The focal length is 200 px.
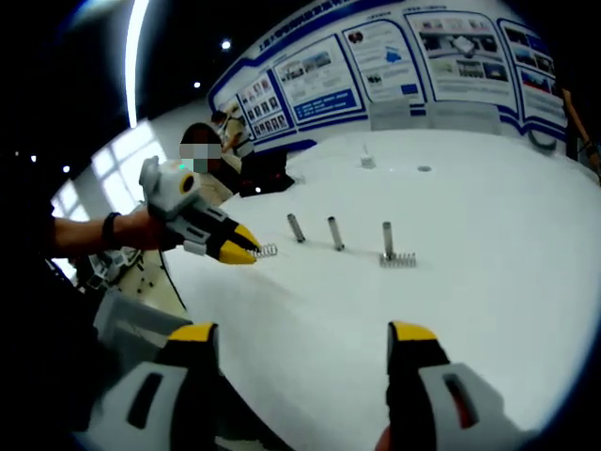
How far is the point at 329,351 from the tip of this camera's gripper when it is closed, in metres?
0.09

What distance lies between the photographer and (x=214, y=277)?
36.7 centimetres

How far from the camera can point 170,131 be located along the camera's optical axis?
3156 mm

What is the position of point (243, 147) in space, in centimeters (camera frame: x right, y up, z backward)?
(-77.2, 109.0, -229.4)

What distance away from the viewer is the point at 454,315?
0.15 meters

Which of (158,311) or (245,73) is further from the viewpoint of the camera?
(245,73)

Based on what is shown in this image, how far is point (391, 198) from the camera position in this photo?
37.7 centimetres

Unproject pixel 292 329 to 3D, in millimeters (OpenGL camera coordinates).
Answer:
(-14, -119, -223)

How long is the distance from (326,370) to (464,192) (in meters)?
0.41

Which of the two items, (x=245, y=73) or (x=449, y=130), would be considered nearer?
(x=449, y=130)

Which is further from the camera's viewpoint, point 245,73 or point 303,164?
point 245,73

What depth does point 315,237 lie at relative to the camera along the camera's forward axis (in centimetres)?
36.2

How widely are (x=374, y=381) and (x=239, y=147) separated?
260.8cm

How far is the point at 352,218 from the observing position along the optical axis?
1.213 feet

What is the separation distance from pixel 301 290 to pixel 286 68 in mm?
2945

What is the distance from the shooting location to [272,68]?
212.0 cm

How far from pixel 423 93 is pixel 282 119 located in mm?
2137

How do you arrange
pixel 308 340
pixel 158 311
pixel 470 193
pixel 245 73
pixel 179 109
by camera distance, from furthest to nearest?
1. pixel 179 109
2. pixel 245 73
3. pixel 470 193
4. pixel 158 311
5. pixel 308 340

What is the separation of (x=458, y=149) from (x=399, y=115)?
1396mm

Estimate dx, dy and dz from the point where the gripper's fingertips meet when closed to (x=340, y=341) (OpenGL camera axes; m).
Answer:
(0.036, -0.057, -0.064)

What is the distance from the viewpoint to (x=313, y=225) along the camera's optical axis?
1.309 feet

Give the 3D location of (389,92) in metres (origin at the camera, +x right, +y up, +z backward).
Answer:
(0.908, 1.488, -1.560)

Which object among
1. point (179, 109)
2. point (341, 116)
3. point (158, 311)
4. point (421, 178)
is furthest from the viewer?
point (179, 109)

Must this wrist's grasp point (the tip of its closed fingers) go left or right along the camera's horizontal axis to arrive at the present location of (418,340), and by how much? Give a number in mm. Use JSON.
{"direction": "right", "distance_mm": 53}

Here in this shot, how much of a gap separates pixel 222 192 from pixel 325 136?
2.08 m

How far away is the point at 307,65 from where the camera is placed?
1841mm

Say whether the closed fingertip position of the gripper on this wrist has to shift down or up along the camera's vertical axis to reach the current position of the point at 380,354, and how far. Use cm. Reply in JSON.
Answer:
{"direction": "down", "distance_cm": 6.1}
